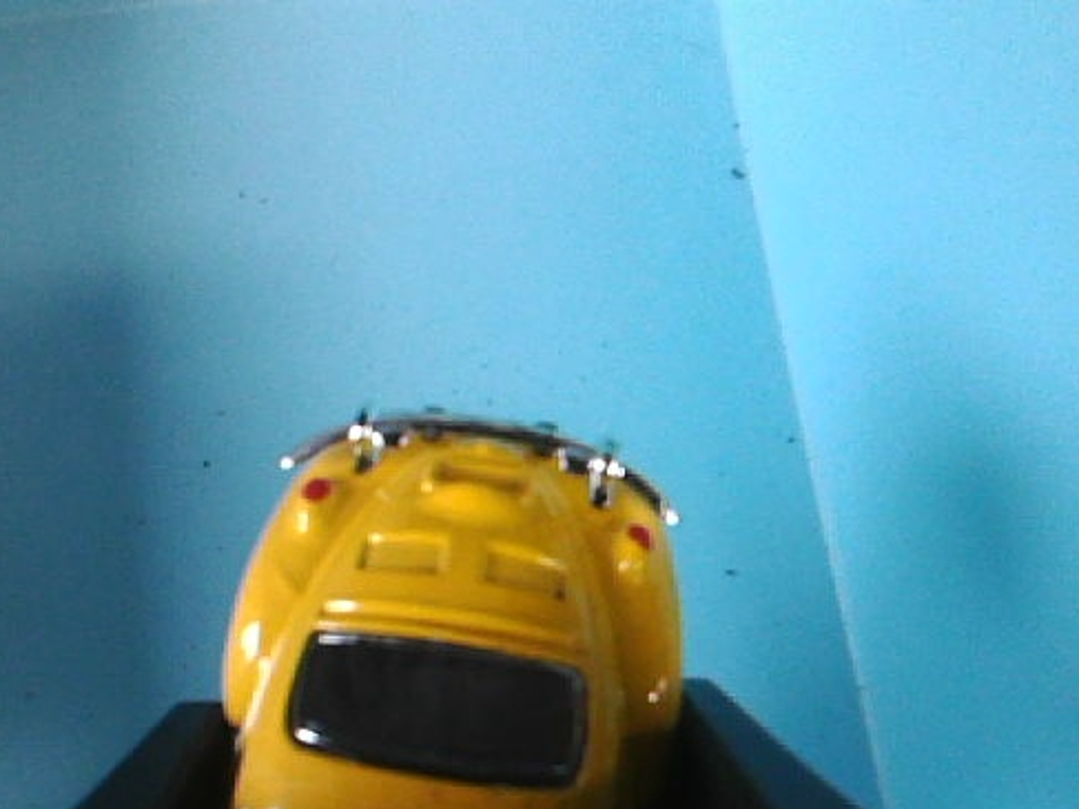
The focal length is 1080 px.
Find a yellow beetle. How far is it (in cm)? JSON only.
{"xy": [437, 734], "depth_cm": 9.0}
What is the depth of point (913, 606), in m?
0.179
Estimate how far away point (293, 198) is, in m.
0.226
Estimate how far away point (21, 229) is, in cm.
22.4
